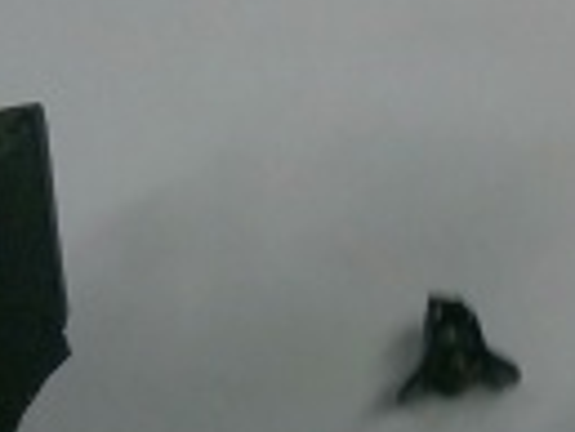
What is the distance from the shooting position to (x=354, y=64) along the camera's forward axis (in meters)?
0.17

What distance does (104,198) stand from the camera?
0.16 meters

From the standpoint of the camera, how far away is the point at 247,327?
0.15 meters

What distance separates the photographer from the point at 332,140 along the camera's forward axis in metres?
0.16

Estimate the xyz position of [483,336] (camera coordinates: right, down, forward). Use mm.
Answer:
(29, 18, 142)

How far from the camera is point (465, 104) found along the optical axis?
164 millimetres

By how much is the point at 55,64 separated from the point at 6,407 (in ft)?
0.32

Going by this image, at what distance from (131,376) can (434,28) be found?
8.0 cm

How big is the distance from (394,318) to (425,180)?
25 millimetres

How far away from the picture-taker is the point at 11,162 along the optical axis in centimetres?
8.6

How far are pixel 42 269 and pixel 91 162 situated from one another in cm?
7.5

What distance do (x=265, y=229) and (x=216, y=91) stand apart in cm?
2.9

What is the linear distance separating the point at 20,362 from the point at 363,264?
0.07 m

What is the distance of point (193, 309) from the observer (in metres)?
0.15

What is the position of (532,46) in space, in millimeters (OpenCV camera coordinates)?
(45, -31, 170)

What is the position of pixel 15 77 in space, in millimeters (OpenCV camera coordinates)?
(-46, -24, 174)

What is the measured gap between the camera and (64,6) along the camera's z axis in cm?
18.2

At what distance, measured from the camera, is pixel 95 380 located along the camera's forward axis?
0.476 ft
